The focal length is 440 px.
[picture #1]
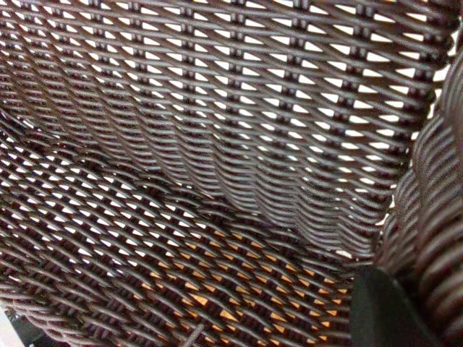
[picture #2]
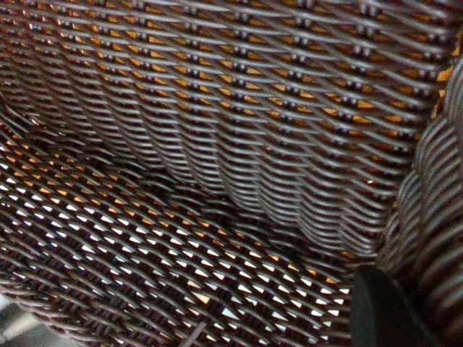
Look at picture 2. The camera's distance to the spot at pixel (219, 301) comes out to 9.0 inches.
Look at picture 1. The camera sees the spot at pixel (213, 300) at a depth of 7.8 inches.
